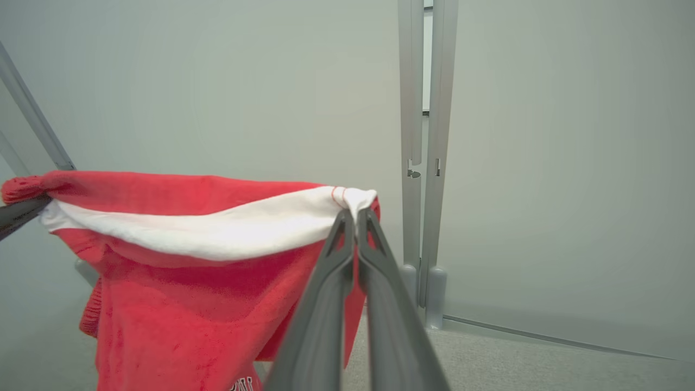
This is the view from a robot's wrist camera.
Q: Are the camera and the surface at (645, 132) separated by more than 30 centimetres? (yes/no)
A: Yes
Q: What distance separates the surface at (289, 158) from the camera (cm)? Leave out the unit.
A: 57
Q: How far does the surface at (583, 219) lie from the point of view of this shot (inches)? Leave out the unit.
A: 18
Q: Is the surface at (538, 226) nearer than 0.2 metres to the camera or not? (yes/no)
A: No
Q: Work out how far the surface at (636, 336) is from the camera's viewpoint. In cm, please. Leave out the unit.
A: 54
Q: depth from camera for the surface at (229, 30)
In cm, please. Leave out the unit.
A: 48
